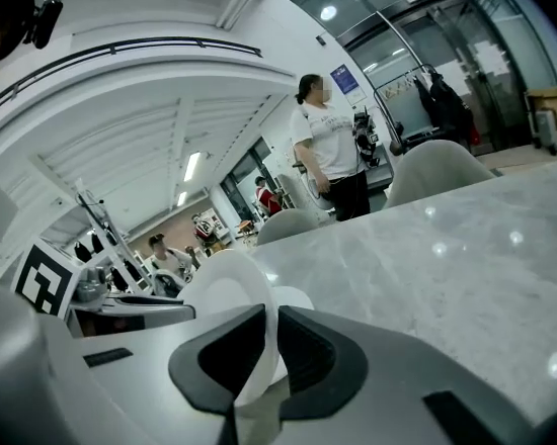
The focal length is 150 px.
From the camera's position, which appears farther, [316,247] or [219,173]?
[219,173]

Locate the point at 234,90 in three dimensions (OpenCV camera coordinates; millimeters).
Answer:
(-639, -2013, 1873)

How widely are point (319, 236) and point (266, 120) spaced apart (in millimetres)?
3684

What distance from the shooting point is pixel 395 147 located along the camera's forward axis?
1872mm

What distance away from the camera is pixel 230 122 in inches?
114.05

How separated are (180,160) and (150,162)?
2.562 ft

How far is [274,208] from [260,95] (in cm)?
229.8

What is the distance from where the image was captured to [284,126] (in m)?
3.004

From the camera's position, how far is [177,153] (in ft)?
7.901

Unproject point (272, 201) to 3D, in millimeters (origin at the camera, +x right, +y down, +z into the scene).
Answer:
(-109, -407, 2977)

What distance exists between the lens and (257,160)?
14.133 ft

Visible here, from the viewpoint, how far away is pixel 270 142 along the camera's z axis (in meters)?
3.394

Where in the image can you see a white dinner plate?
(224,282)

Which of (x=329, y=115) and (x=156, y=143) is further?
(x=156, y=143)

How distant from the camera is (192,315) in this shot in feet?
0.484

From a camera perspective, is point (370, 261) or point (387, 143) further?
point (387, 143)

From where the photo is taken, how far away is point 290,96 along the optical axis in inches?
100.75

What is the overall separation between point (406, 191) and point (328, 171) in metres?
0.683
